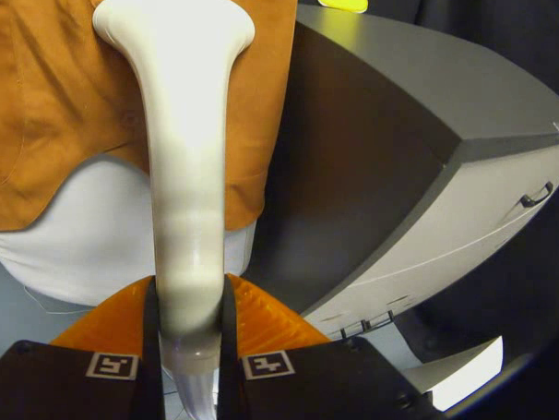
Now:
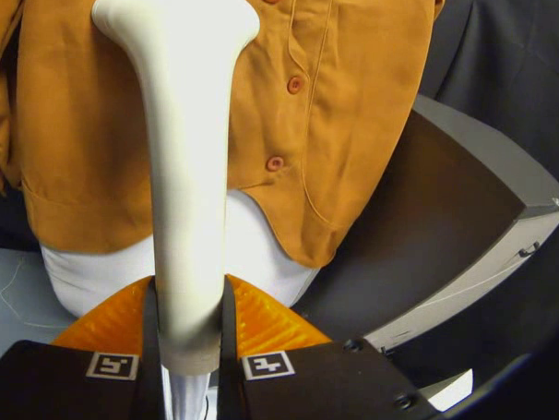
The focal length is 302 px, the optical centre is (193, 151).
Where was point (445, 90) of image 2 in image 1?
[423, 14]
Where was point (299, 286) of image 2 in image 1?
[240, 252]
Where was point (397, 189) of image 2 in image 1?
[305, 128]
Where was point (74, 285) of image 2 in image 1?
[14, 262]
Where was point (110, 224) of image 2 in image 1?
[9, 201]
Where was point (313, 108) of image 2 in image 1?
hidden
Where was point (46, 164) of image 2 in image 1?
out of view
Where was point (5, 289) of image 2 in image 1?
hidden
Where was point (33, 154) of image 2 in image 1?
out of view
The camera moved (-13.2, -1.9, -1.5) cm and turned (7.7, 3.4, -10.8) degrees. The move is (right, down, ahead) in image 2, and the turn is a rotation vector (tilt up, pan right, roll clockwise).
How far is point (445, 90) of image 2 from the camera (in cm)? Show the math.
In image 1: (423, 14)
Lens distortion: too large to triangulate
Depth by eye ≈ 76.1 cm
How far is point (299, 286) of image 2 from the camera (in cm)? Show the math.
In image 1: (240, 252)
Lens distortion: too large to triangulate
Depth by eye ≈ 33.3 cm
